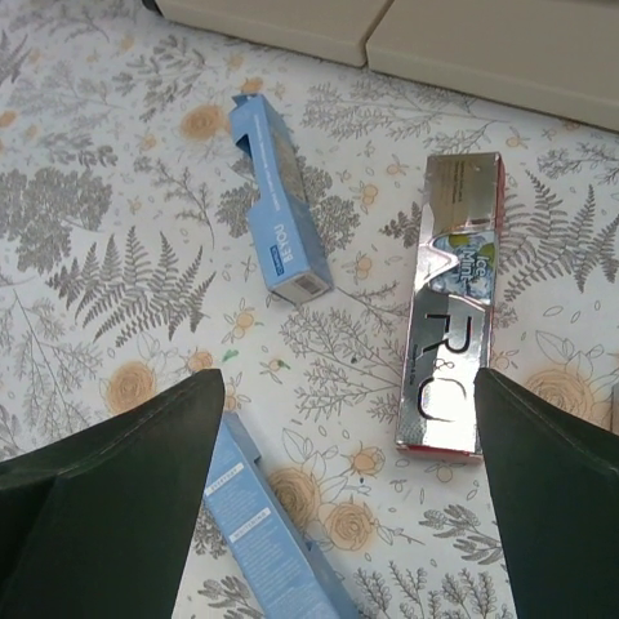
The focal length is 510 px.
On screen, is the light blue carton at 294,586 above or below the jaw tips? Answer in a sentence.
The light blue carton at 294,586 appears below the jaw tips in the photo.

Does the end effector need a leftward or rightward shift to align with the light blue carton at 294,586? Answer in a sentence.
To reach the light blue carton at 294,586, the hand has to go left.

